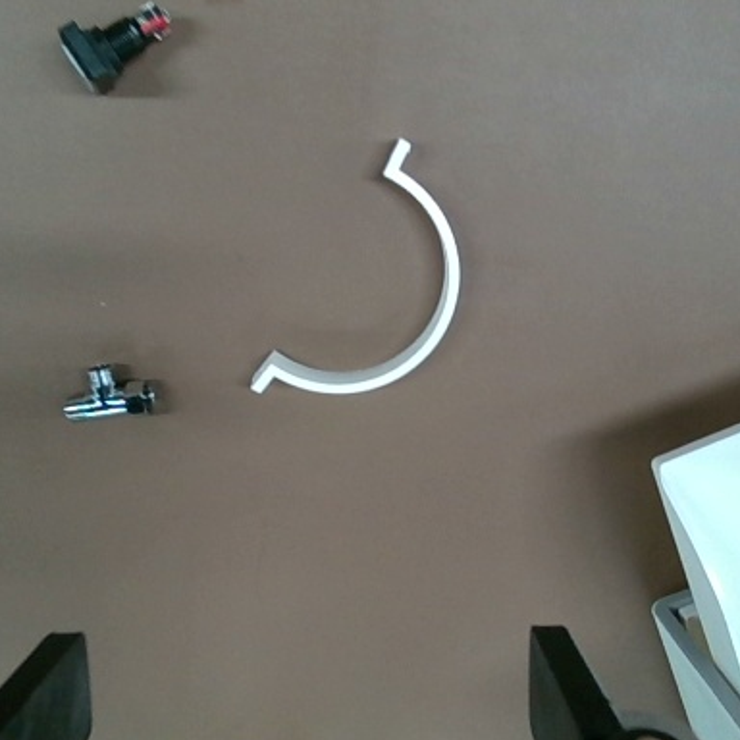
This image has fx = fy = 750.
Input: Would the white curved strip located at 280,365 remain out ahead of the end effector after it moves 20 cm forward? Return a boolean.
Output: true
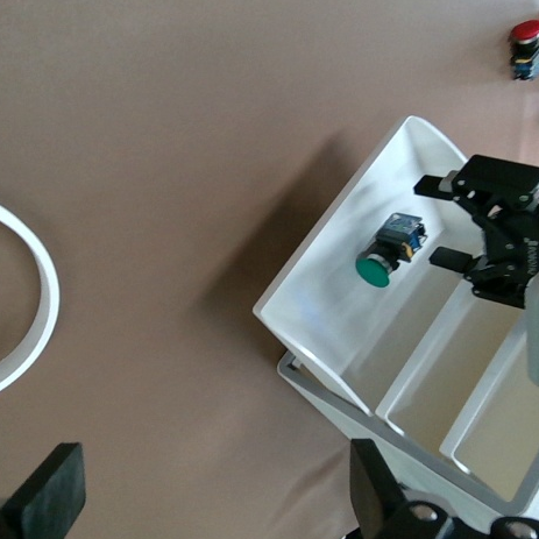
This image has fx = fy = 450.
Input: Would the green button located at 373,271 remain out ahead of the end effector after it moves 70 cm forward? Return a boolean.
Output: false
